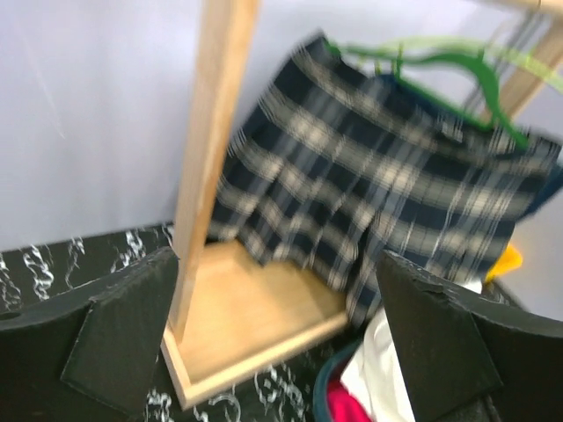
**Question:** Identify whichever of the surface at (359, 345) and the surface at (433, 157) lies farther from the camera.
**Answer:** The surface at (359, 345)

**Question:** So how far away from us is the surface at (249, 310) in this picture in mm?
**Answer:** 635 millimetres

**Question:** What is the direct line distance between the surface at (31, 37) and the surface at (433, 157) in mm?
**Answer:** 517 millimetres

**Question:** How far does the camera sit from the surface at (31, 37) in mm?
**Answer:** 376 millimetres

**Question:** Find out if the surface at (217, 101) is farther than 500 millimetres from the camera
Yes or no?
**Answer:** No

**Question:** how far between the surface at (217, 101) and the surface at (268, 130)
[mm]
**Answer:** 257 millimetres

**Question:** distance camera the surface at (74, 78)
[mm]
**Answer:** 427 millimetres

